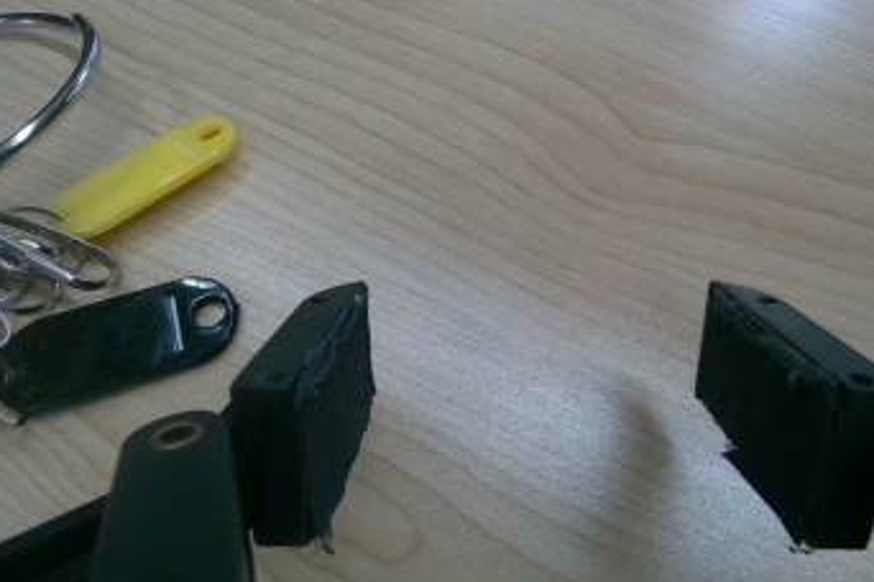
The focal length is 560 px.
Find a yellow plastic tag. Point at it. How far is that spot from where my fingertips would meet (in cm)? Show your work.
Where the fingertips would meet: pixel (531, 320), depth ≈ 11.2 cm
Yellow plastic tag: pixel (144, 174), depth ≈ 13.4 cm
Forward = object depth - fingertip depth = 13.4 - 11.2 = 2.2 cm
Right of the fingertips ≈ -9.2 cm
Down from the fingertips ≈ -3.4 cm
Distance = sqrt(forward^2 + right^2 + down^2) = sqrt(2.2^2 + (-9.2)^2 + (-3.4)^2) = 10.1 cm
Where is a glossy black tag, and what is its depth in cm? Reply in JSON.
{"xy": [106, 348], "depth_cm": 11.5}
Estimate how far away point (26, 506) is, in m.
0.10
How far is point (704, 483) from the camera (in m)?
0.11
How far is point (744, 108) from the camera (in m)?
0.16
